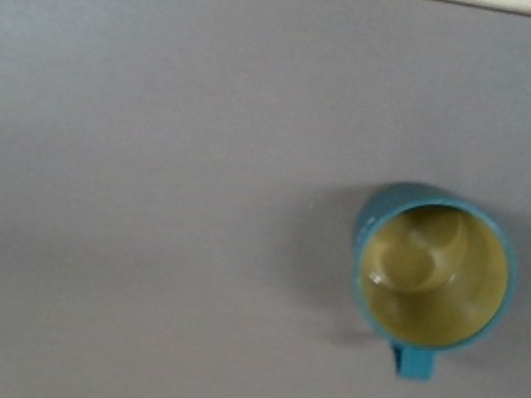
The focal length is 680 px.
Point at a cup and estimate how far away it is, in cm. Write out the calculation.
Position in the image: (433, 259)
Edge pixels: (369, 201), (478, 336)
Span in the image = √((478 − 369)² + (336 − 201)²) = 174 px
True span ≈ 10.4 cm
Depth = focal length × true span ÷ span in the image = 680 × 10.4 ÷ 174 = 40.6 cm
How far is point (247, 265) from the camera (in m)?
0.47
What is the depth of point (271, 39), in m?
0.44
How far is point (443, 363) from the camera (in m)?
0.46
